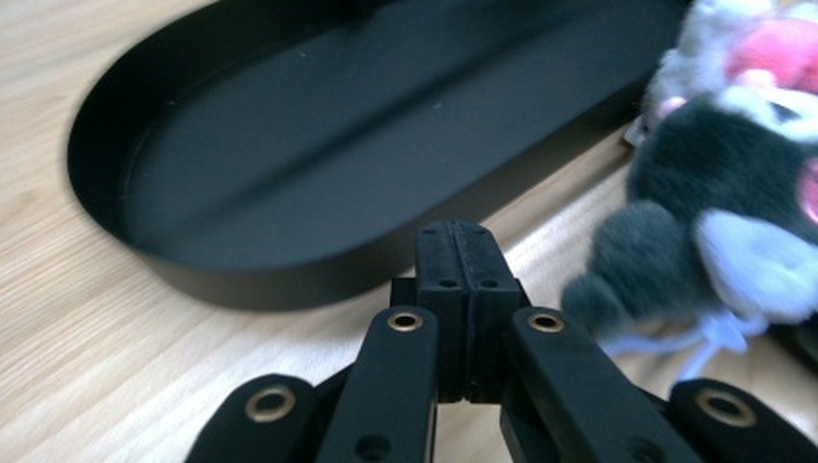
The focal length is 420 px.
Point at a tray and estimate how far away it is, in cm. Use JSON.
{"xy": [319, 153], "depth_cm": 17.4}
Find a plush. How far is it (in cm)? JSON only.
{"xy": [732, 193], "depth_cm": 10.1}
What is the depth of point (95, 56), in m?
0.228
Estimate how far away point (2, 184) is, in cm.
17.8
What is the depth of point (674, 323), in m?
0.129
